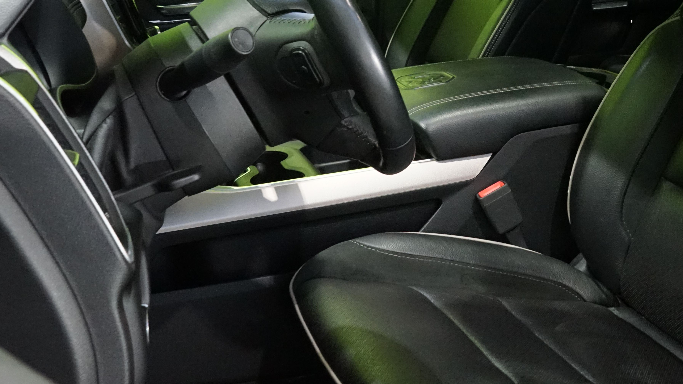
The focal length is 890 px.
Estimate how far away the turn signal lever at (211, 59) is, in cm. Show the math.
Edge pixels: (161, 92), (252, 34)
Actual size: about 9.8 cm
Size in pixels = sqrt((252 - 161)^2 + (92 - 34)^2) = 108 px
Depth = focal length * actual size / size in pixels = 890 * 9.8 / 108 = 80.8 cm
